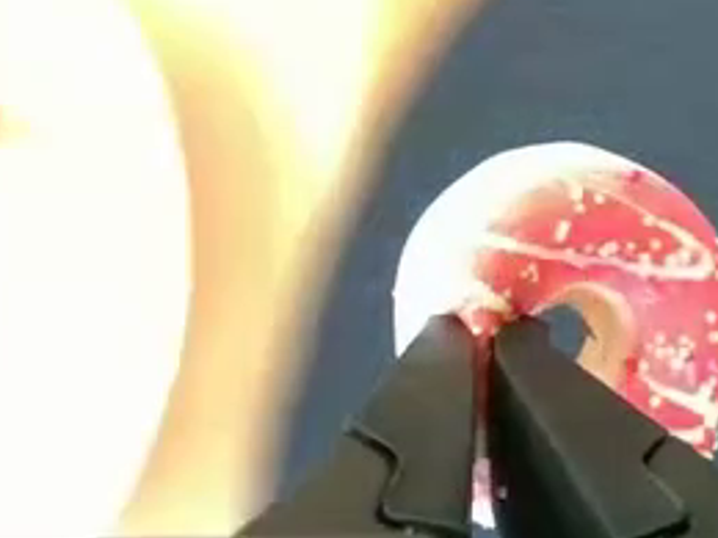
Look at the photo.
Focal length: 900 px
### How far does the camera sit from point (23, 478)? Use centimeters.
approximately 20.5 cm

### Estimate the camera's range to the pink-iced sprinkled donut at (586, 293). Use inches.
approximately 4.3 in

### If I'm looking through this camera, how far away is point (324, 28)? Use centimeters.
approximately 21.0 cm

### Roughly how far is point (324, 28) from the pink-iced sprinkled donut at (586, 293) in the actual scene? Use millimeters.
approximately 123 mm

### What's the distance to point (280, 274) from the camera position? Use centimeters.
approximately 20.6 cm

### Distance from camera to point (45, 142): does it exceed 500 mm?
no

